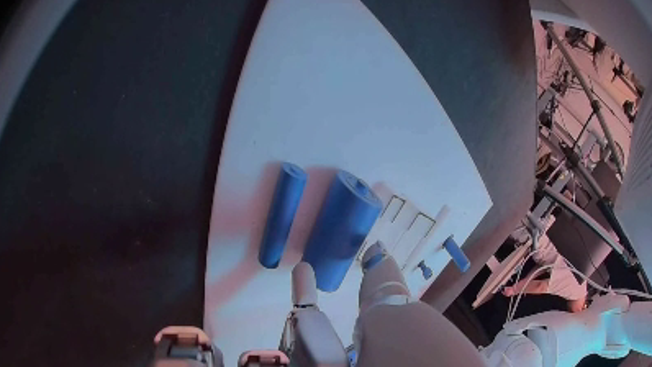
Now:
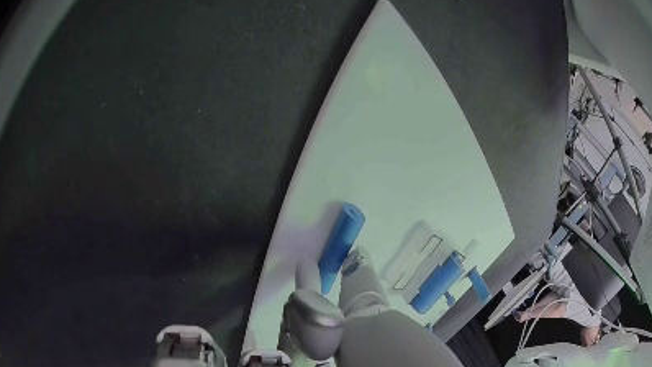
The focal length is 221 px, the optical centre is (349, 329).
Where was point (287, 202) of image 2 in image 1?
[220, 171]
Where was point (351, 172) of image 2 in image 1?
[286, 131]
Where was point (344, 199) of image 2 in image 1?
[282, 158]
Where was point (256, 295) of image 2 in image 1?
[205, 277]
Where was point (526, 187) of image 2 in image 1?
[499, 148]
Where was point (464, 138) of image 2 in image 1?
[416, 87]
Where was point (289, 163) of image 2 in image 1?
[217, 130]
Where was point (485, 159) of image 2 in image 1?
[446, 113]
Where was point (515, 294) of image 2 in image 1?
[501, 270]
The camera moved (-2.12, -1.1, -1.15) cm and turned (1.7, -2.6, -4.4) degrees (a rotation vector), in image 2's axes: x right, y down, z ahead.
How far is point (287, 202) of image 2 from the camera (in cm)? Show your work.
Match in image 1: (220, 171)
Lens distortion: too large to triangulate
Depth by eye ≈ 9.7 cm
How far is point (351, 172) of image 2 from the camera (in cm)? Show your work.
Match in image 1: (286, 131)
Lens distortion: too large to triangulate
Depth by eye ≈ 10.2 cm
